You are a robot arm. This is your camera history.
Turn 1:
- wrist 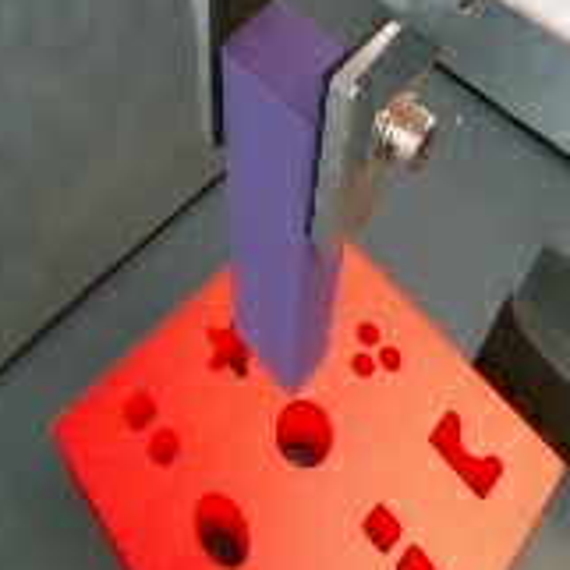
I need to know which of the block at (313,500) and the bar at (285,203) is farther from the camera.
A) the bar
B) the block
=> B
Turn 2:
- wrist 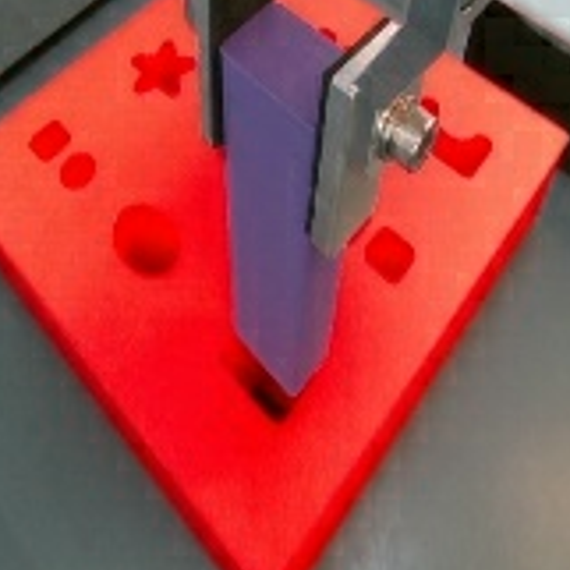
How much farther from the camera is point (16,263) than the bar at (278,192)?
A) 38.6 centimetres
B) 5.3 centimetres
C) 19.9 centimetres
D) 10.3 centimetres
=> D
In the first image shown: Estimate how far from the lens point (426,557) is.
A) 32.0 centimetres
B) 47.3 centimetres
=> A
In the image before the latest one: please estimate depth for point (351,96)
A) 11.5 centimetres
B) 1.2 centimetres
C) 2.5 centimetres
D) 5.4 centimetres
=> A
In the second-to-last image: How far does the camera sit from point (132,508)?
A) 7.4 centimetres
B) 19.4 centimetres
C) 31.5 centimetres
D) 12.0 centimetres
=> C
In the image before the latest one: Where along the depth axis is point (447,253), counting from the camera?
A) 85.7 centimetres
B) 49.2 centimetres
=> B
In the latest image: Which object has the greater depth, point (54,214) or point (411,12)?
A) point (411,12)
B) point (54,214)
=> B
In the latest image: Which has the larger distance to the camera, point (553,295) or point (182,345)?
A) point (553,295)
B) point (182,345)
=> A
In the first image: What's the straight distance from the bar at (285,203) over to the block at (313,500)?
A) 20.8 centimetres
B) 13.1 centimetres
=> A
